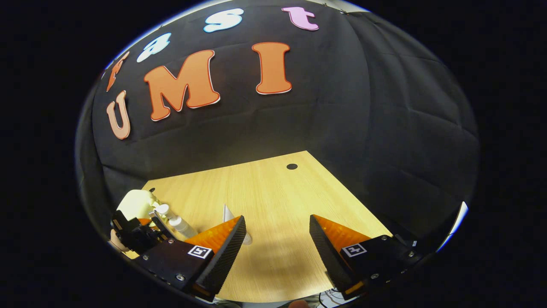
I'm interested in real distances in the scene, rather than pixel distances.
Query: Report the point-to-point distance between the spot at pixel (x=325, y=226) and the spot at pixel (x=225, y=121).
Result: approx. 57.6 cm
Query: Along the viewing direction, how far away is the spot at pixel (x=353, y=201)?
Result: approx. 39.2 cm
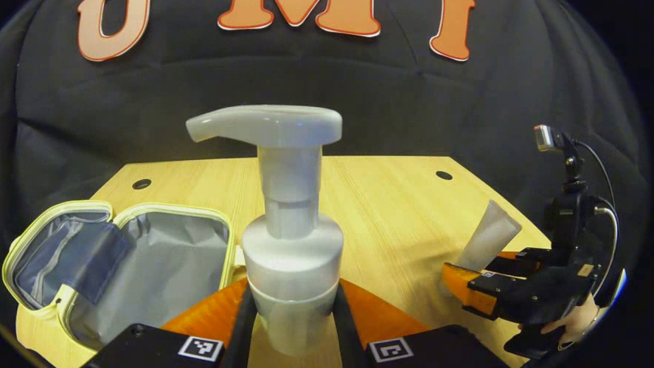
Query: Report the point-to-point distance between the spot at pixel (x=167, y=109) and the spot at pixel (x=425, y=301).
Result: approx. 72.0 cm
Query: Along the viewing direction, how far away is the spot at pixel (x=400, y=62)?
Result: approx. 53.5 cm
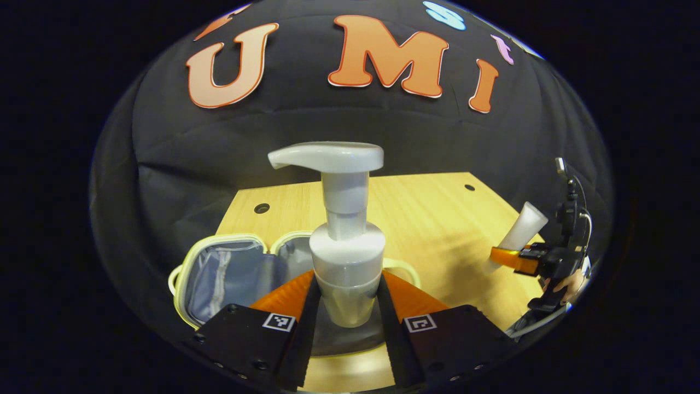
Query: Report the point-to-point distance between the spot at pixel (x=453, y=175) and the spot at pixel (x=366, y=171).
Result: approx. 87.7 cm
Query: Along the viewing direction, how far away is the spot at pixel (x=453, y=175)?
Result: approx. 76.9 cm
